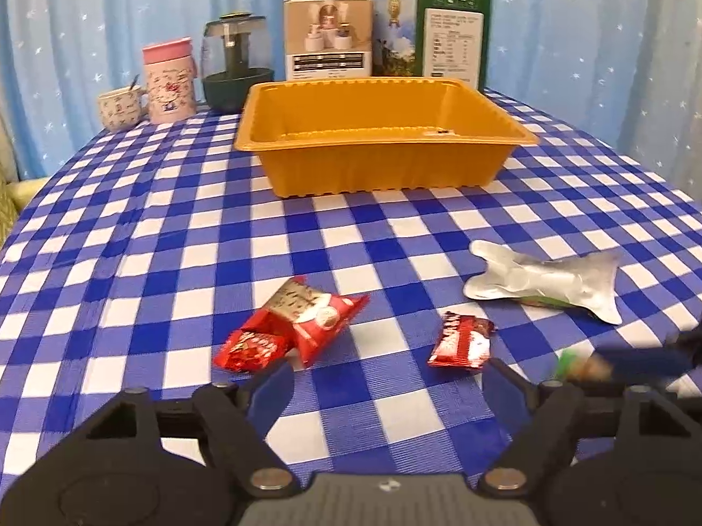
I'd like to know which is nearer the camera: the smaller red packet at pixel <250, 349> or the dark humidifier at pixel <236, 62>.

The smaller red packet.

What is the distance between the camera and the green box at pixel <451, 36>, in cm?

50.8 cm.

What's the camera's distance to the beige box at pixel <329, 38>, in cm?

53.6 cm.

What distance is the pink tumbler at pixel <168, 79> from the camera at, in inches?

20.8 in.

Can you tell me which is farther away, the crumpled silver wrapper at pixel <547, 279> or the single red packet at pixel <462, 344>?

The crumpled silver wrapper.

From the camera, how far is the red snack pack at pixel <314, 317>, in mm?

199 mm.

